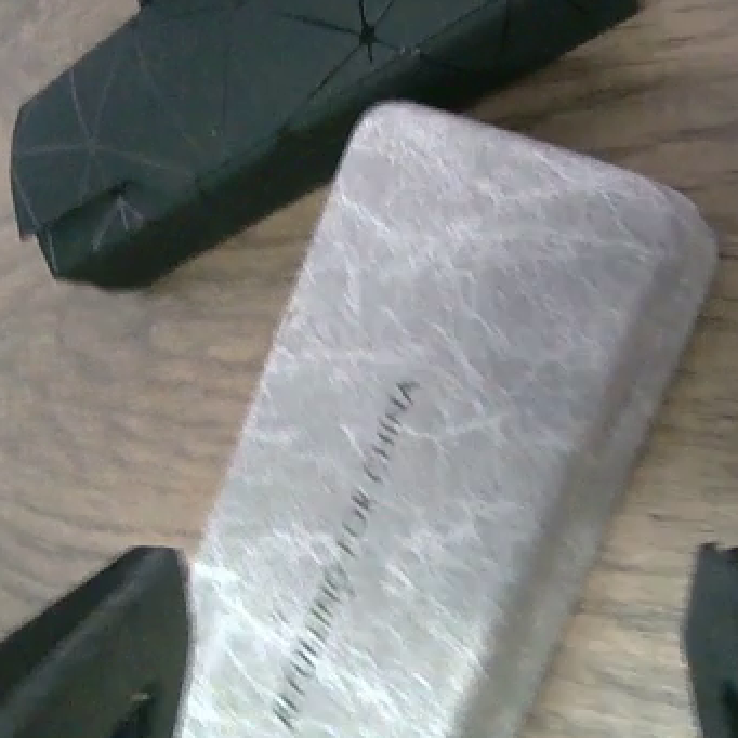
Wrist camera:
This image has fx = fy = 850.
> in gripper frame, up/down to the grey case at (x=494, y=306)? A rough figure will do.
1 cm up.
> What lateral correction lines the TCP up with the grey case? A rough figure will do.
1 cm right.
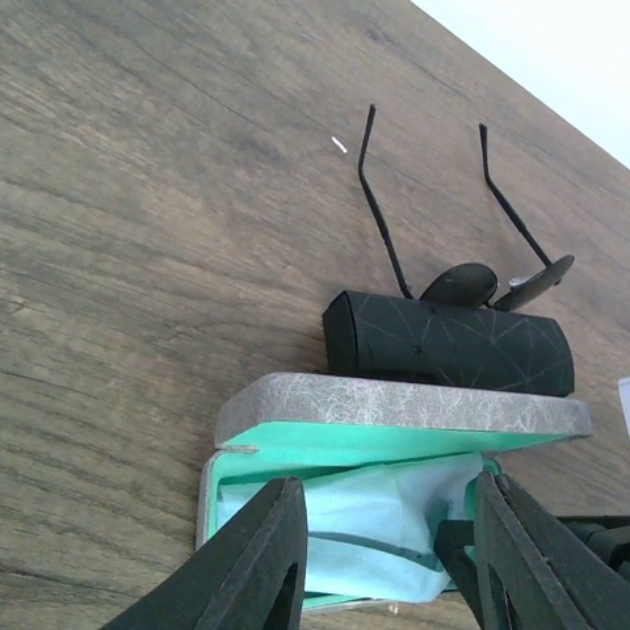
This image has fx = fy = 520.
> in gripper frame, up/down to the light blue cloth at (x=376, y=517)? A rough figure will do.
11 cm down.
